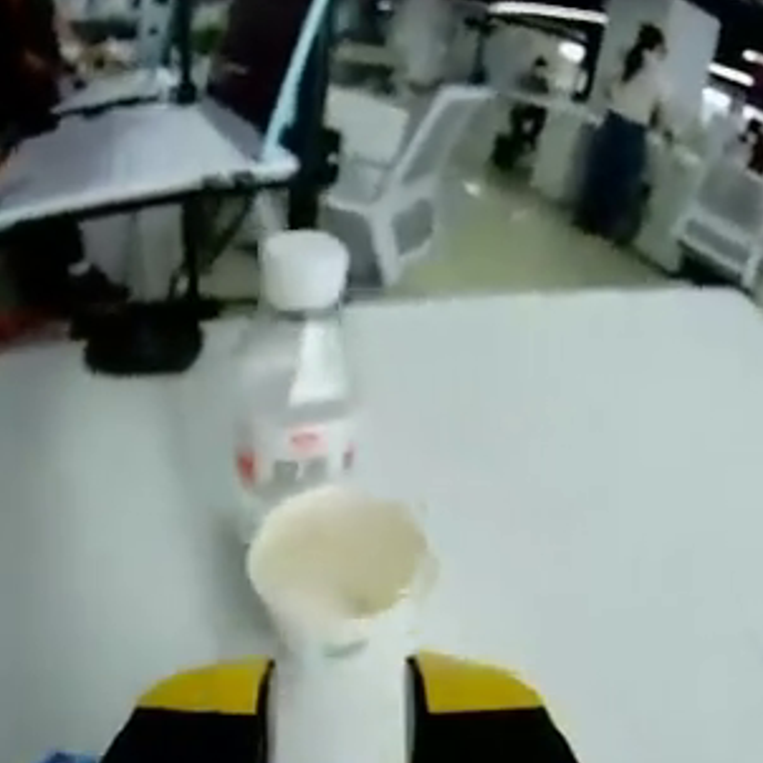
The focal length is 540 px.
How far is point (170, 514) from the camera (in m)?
0.304
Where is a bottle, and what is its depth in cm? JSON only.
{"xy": [294, 382], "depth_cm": 20.3}
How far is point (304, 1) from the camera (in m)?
0.295
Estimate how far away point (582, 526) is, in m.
0.315
